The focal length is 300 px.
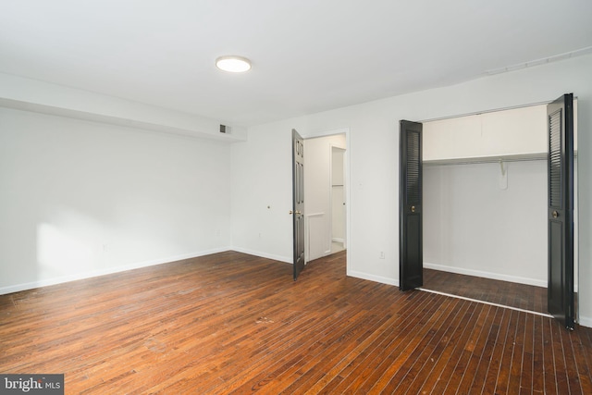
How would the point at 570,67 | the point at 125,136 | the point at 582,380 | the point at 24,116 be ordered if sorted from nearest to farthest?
the point at 582,380 → the point at 570,67 → the point at 24,116 → the point at 125,136

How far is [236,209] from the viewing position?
21.1 feet

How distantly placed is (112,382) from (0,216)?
3.19 meters

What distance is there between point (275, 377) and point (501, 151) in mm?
3992

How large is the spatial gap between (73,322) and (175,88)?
2.84m

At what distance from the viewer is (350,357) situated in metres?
2.35

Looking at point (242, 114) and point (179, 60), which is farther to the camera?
point (242, 114)

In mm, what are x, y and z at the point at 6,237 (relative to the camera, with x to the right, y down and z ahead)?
(-3730, 512, 3828)

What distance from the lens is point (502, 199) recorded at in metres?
4.24

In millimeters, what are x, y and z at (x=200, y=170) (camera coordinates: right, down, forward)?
(-1910, -535, 5938)

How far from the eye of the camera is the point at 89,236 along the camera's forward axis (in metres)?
4.52

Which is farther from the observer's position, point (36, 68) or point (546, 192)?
point (546, 192)

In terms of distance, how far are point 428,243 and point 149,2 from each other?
480 centimetres

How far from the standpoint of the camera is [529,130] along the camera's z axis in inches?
153

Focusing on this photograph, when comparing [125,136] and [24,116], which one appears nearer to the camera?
[24,116]

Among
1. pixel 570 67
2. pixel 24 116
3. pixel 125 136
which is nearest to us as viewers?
pixel 570 67

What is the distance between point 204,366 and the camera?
2.25 metres

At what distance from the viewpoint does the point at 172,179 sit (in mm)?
5504

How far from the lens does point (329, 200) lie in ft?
19.5

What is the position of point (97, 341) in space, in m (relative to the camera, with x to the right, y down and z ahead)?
(-1.76, 1.28, 2.63)

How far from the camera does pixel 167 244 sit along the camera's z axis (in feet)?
17.9

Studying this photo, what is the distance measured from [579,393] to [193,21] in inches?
146

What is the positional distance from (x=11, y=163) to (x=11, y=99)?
95 centimetres
